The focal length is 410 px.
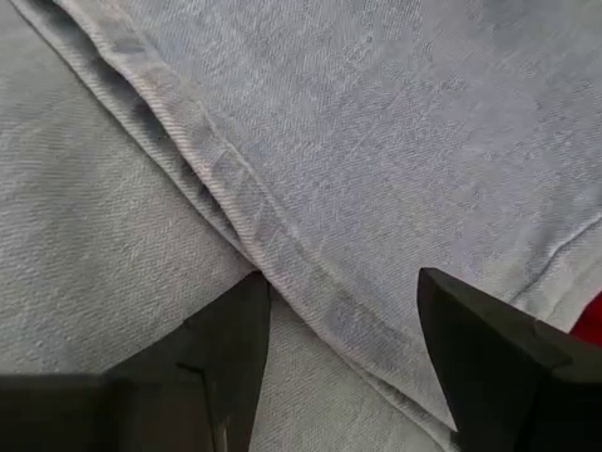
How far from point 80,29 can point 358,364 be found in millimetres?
116

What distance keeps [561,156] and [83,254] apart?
0.539ft

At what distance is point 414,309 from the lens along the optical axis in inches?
4.78

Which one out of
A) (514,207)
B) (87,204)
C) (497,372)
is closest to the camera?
(497,372)

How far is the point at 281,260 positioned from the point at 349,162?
0.115ft

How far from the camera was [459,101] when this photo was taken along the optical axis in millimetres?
136

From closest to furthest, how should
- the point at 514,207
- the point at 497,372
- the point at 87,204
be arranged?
the point at 497,372
the point at 87,204
the point at 514,207

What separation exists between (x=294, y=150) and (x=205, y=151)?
24 mm

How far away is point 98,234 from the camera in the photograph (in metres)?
0.10

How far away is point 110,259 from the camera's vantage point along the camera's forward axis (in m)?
0.10

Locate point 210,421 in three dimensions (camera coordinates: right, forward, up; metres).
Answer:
(-0.014, 0.060, -0.029)

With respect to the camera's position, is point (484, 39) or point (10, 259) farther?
point (484, 39)

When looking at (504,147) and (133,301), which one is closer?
(133,301)

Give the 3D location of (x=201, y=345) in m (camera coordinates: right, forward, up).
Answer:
(-0.016, 0.065, -0.019)

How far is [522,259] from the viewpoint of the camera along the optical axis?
0.14 meters

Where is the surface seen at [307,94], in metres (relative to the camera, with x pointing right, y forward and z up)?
(0.002, 0.117, 0.038)

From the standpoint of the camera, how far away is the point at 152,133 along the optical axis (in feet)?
0.35

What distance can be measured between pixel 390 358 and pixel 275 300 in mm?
38

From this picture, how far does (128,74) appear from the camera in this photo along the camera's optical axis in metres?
0.10

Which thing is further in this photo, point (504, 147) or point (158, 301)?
point (504, 147)

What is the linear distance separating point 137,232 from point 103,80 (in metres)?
0.04

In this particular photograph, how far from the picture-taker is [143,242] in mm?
103

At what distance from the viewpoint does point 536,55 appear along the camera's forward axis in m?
0.15
